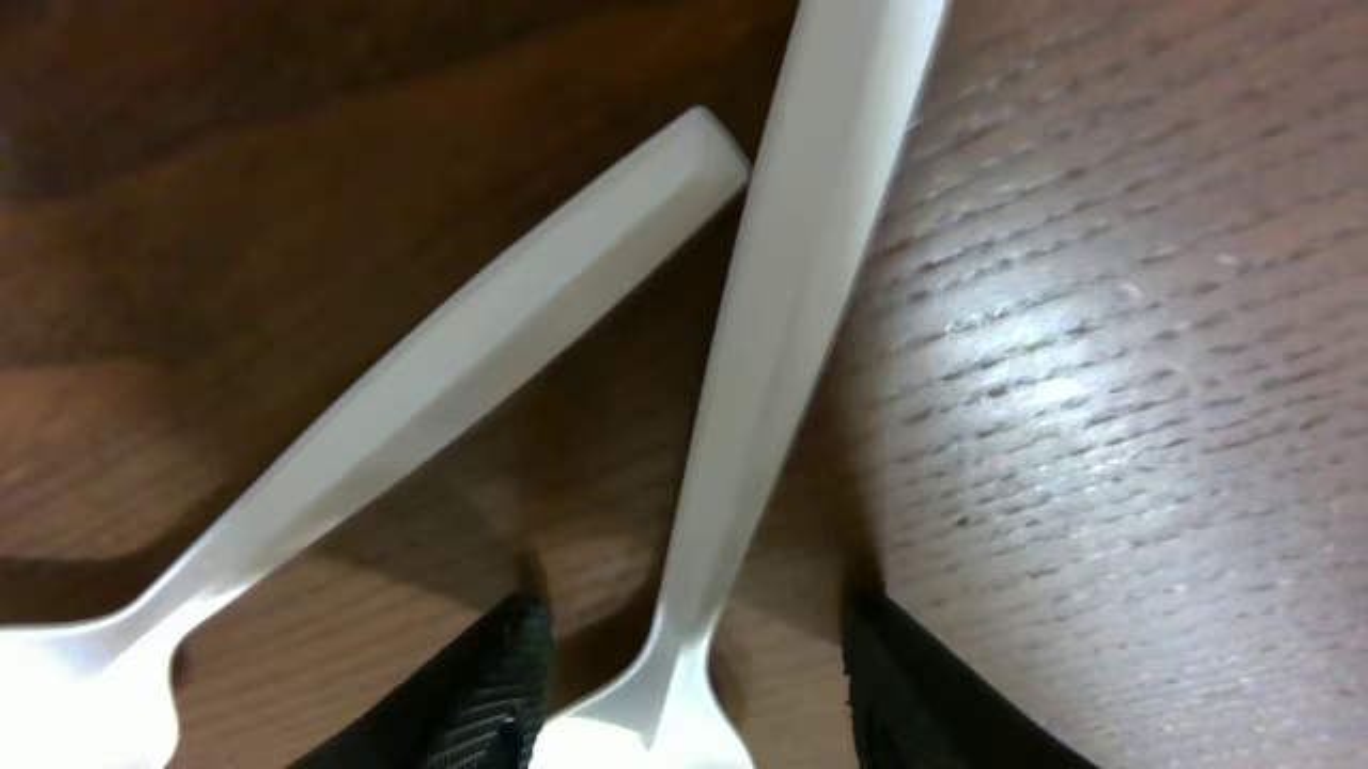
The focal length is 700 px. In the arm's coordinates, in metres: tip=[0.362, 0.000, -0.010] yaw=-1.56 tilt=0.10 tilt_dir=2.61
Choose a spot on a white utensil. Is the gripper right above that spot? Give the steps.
White utensil: pixel (88, 705)
Spot straight below the gripper: (681, 626)
Error right in the image ≈ -0.089 m
Error up in the image ≈ -0.017 m
Image right, in the arm's axes = (cos(yaw), sin(yaw)) = (cos(-1.56), sin(-1.56)) = (0.011, -1.000)
Image up, in the arm's axes = (-sin(yaw), cos(yaw)) = (1.000, 0.011)
Move = error right × image right + error up × image up = -0.089 × (0.011, -1.000) + (-0.017) × (1.000, 0.011) = (-0.018, 0.089) m
Goal = tip + move = (0.362, 0.000) + (-0.018, 0.089) = (0.344, 0.089) m
Length of the move = √((-0.018)² + 0.089²) = 0.091 m
Lined up (within 0.02 m)? 0.091 ≥ 0.02, so no
